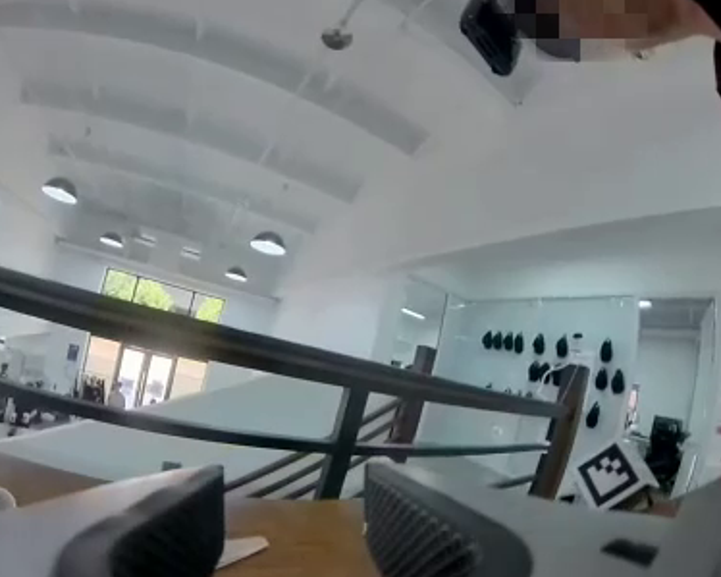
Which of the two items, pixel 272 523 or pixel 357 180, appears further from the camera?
pixel 357 180

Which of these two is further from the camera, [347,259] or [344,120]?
[347,259]

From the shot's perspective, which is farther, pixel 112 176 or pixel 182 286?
pixel 182 286

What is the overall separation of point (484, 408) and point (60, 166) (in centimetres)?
697.8

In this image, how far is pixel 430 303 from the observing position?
4.793 metres

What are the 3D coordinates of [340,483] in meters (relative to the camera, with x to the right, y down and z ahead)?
(-0.033, 0.503, 0.657)

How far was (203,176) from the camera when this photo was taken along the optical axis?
454.2 cm

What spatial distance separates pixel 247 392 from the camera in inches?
76.08

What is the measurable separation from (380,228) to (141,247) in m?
4.771

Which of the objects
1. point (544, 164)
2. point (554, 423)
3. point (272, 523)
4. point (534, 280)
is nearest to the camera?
point (272, 523)

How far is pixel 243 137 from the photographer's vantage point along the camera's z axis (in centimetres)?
385.5

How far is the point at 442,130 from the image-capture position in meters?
3.376

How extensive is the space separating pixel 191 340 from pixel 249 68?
3.391 meters

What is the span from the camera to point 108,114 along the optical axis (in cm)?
289.3

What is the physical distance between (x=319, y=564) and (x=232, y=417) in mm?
1861

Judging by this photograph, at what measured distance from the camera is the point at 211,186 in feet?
15.651

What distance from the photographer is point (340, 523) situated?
40.4cm

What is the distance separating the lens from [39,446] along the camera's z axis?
3.304ft

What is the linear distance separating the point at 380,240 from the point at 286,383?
2477mm

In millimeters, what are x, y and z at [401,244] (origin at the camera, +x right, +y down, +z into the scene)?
(503, -535, 3588)

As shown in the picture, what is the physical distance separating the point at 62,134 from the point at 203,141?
8.764 feet

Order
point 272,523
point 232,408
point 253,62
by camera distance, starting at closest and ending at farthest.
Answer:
point 272,523, point 232,408, point 253,62

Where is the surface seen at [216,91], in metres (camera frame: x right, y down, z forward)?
(-1.636, -2.523, 3.021)
